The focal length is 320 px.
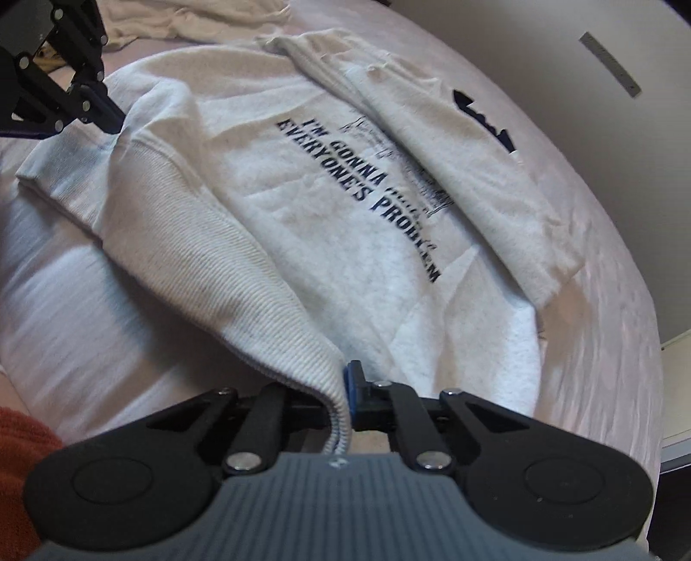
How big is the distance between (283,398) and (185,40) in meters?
0.45

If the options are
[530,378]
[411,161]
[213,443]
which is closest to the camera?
[213,443]

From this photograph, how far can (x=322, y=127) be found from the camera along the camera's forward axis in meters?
0.28

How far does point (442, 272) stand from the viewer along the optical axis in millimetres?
256

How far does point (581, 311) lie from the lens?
37.0 cm

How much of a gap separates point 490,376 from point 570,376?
0.549 ft

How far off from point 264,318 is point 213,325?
0.81 inches

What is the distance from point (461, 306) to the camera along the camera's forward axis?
0.825 ft

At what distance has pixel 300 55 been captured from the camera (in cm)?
31.2

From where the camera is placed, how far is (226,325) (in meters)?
0.11

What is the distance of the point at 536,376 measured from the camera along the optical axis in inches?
8.95

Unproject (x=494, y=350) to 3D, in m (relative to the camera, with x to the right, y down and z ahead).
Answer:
(0.129, 0.050, 0.243)

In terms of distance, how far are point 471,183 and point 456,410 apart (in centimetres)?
29.3

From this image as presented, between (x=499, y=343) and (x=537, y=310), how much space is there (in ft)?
0.23

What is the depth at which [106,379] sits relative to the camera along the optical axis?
0.14 m

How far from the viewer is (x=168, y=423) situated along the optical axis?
0.226ft

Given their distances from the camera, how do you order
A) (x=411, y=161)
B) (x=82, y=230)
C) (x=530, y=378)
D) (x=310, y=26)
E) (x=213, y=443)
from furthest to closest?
(x=310, y=26) → (x=411, y=161) → (x=530, y=378) → (x=82, y=230) → (x=213, y=443)

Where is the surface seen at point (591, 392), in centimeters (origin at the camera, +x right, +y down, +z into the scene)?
(32.5, 13.2, 30.6)

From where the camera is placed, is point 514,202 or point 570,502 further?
point 514,202

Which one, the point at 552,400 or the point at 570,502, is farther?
the point at 552,400

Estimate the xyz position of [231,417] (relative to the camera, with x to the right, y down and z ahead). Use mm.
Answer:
(-29, 35, 80)

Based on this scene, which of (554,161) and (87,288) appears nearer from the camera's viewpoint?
(87,288)

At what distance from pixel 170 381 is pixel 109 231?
0.08 meters
